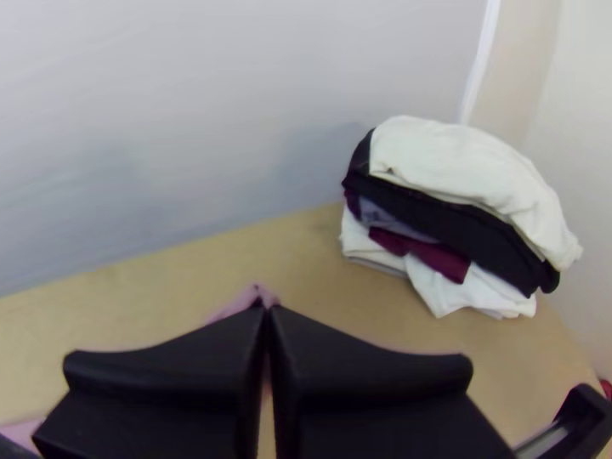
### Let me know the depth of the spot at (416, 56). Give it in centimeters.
It's roughly 48.4 cm from the lens.

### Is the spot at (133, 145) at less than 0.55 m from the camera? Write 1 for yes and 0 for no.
1

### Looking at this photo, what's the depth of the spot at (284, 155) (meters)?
That's 0.480 m.

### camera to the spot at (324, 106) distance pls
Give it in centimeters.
It's 45.7 cm away.

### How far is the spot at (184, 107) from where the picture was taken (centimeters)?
Close to 33.1 cm.

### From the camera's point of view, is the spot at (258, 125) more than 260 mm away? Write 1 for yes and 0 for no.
1

